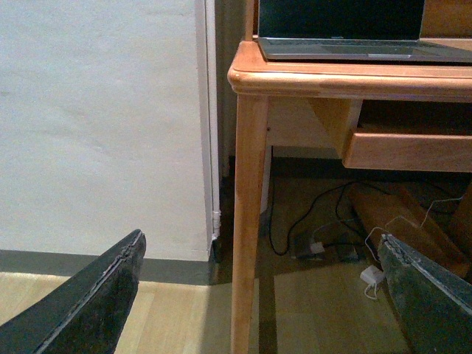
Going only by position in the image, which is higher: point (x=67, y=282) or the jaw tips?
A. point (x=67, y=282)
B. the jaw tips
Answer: B
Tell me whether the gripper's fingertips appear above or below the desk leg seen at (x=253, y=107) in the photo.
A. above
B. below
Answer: B
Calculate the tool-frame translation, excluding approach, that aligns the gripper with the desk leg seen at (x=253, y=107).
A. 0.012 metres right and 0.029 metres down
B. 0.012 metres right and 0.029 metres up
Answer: A
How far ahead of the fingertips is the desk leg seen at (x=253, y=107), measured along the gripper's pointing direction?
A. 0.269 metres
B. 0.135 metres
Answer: A
